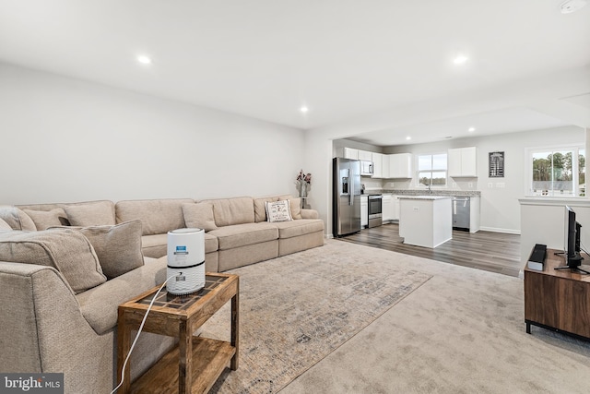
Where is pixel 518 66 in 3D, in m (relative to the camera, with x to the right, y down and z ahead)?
(2.48, -1.44, 2.87)

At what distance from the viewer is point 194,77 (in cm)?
316

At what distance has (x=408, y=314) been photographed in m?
2.28

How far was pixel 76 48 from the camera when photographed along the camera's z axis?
2510mm

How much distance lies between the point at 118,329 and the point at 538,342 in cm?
268

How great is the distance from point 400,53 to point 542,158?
543 centimetres

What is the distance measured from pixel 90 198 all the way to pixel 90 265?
266 cm

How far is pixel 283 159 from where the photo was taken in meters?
5.62

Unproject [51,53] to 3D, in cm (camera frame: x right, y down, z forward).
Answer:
(-246, -144, 261)

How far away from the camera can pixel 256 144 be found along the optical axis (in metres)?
5.12

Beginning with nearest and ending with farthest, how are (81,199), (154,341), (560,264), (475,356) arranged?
(154,341) → (475,356) → (560,264) → (81,199)

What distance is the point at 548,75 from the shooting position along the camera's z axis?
3.04 metres

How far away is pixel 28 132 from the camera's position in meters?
2.92

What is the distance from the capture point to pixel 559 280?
188 centimetres

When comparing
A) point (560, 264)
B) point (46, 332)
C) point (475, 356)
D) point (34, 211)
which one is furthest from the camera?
point (34, 211)

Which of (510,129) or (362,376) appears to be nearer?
(362,376)

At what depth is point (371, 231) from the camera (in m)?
6.44

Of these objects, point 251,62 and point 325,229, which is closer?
point 251,62

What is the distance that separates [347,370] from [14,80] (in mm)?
4314

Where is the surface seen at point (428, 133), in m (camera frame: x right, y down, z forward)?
(3.13, -1.49, 6.08)

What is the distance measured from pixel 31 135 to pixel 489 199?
8.46 metres

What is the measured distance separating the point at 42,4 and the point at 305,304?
317 centimetres

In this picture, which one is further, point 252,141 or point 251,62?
point 252,141
